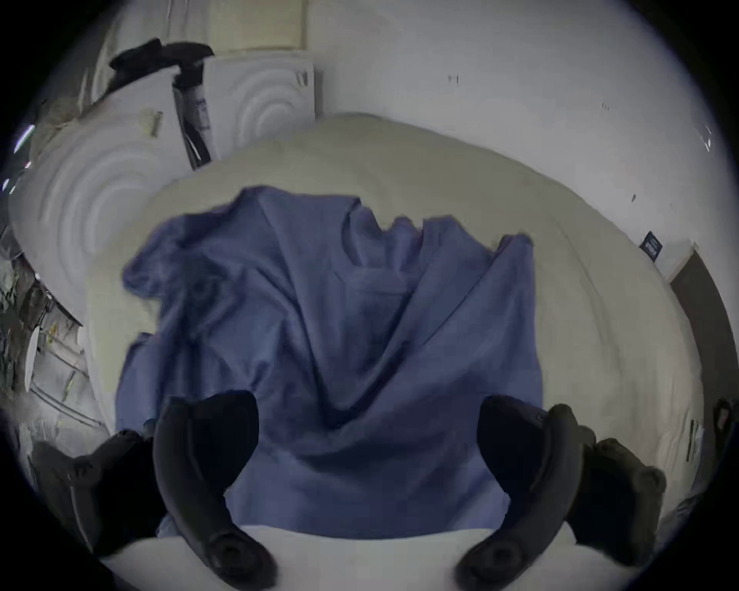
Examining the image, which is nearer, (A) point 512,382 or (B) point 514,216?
(A) point 512,382

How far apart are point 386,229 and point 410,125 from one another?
822 mm

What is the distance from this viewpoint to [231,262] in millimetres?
196

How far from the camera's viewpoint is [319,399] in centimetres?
14.1

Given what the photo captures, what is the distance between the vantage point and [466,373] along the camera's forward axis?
0.15m

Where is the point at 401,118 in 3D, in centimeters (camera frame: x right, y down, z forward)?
(14.1, -80.1, 76.4)

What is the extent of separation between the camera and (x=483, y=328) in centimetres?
16.5

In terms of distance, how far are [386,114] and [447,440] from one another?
1142mm

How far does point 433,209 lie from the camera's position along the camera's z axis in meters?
0.27

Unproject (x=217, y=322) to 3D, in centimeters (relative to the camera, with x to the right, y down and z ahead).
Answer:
(-13.8, 2.4, 16.6)

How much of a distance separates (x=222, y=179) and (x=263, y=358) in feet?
1.24

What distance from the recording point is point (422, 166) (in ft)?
1.21

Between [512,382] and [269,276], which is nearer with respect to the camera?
[512,382]

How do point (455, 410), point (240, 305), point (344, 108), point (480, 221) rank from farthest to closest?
1. point (344, 108)
2. point (480, 221)
3. point (240, 305)
4. point (455, 410)

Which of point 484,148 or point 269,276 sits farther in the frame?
point 484,148

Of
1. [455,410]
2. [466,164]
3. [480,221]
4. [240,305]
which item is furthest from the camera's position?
[466,164]

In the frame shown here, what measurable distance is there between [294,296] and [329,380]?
7.8cm

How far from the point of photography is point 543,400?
5.34 inches

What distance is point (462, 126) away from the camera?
0.68 metres

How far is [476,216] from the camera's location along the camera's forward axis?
0.895ft

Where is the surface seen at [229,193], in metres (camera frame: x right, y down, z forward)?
(-0.230, -0.169, 0.284)

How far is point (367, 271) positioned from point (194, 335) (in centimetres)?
17.2

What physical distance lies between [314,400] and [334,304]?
0.08 meters
